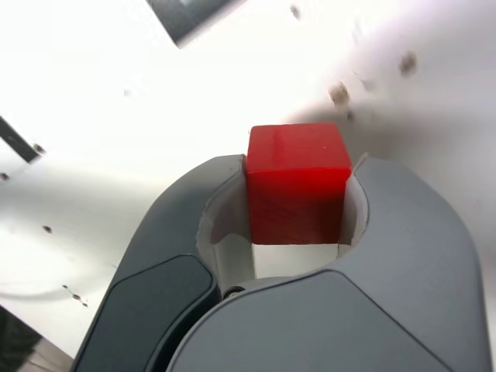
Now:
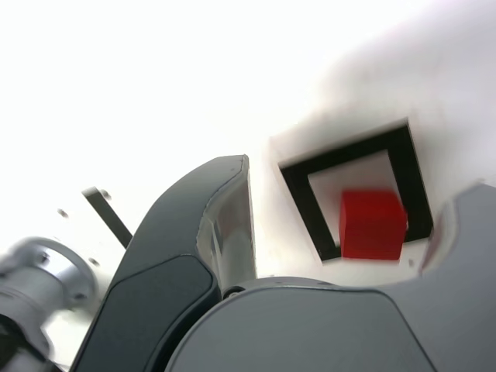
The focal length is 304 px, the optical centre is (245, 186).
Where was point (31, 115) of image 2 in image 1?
out of view
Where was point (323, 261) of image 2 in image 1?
[176, 42]
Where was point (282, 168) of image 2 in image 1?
out of view
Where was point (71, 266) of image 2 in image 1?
out of view
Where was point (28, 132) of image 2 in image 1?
out of view
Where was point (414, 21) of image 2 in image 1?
out of view
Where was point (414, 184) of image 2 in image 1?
out of view
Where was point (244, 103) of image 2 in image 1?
out of view
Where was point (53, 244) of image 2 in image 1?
out of view
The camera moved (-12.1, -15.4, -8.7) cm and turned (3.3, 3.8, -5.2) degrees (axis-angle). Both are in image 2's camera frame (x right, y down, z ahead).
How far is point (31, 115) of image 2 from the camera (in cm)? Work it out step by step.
In image 1: out of view, so can't triangulate
Depth ~ 26.5 cm
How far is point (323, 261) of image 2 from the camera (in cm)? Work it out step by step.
In image 1: (176, 42)
Lens distortion: small
Corrected for the turn = (176, 42) rotated by (-3.3, -3.8, 5.2) degrees = (169, 54)
Parallax in y = 54 - 261 = -207 px
Pixels from centre = 54 - 186 = -132 px
Depth = (focal length * move down - pixels from centre * move ahead) / parallax = (304 * (-15.4) - (-132) * (-8.7)) / (-207) = (-4681.6 - 1148.4) / (-207) = -5830 / (-207) = 28.2 cm
